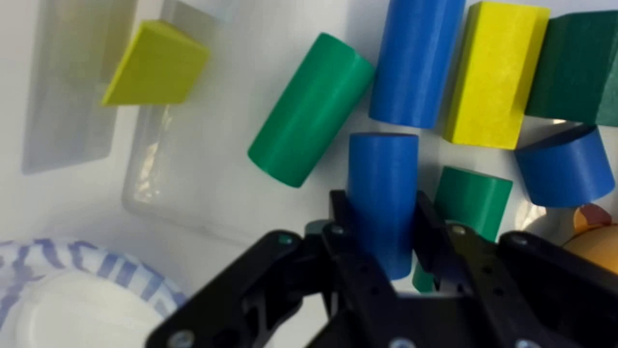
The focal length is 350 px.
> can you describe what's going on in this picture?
a black gripper is reaching in from the bottom, with a blue cylinder between its fingers. around it are green, blue and yellow blocks, some of them in a clear plastic tray. a round white item with a blue patterned rim sits in the bottom left corner.
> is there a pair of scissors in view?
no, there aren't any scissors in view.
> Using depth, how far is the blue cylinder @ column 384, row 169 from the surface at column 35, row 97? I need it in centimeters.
approx. 12.8 cm
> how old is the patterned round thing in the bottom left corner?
i can't tell how old it is from a photo.
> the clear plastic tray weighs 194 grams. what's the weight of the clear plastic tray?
194 grams
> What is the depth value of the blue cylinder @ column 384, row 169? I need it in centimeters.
approx. 14.3 cm
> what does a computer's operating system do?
it manages the computer's hardware and lets other programs run on it.
